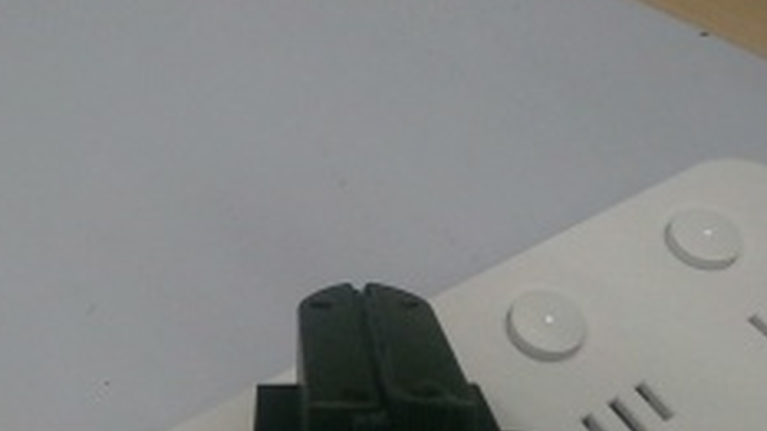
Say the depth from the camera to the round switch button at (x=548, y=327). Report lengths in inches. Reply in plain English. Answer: In this image, the depth of the round switch button at (x=548, y=327) is roughly 5.4 inches.
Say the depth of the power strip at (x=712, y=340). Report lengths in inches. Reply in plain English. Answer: In this image, the depth of the power strip at (x=712, y=340) is roughly 5.4 inches.
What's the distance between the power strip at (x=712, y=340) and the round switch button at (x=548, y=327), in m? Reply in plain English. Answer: Straight-line distance, the power strip at (x=712, y=340) to the round switch button at (x=548, y=327): 0.032 meters.
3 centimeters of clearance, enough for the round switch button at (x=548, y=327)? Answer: Yep.
